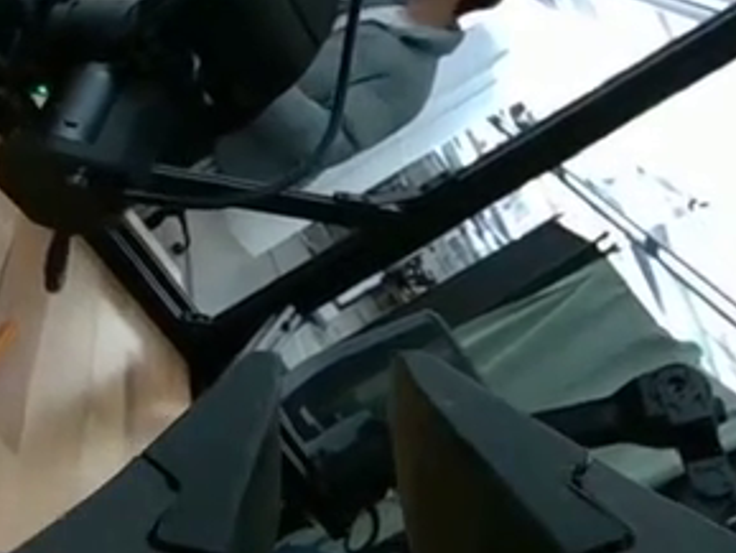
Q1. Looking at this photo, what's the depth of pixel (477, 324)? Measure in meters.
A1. 3.19 m

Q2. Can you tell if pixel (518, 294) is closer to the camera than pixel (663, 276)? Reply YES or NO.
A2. YES

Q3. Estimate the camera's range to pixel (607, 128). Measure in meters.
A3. 0.74 m

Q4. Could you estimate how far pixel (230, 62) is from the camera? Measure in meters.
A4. 0.41 m

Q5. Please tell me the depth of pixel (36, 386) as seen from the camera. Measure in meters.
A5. 0.47 m

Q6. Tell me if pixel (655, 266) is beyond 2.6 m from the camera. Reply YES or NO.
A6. YES

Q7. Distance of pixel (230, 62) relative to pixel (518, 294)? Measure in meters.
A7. 2.98 m

